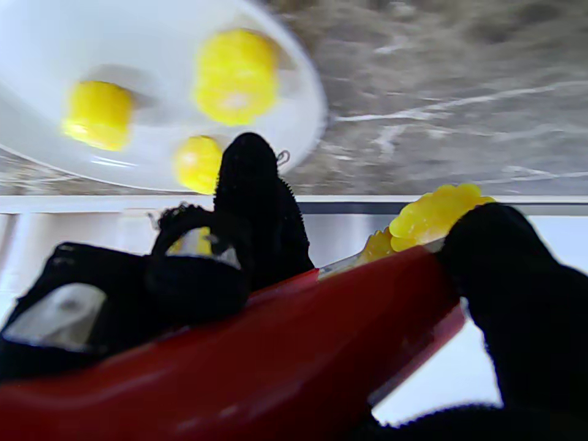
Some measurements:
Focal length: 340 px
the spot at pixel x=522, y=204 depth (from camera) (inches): 20.0
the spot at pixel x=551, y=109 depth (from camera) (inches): 10.8
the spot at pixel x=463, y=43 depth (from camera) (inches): 7.9
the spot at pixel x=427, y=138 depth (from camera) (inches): 12.1
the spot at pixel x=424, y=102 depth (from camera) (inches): 10.1
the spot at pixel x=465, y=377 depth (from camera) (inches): 20.2
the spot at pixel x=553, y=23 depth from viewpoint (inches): 7.5
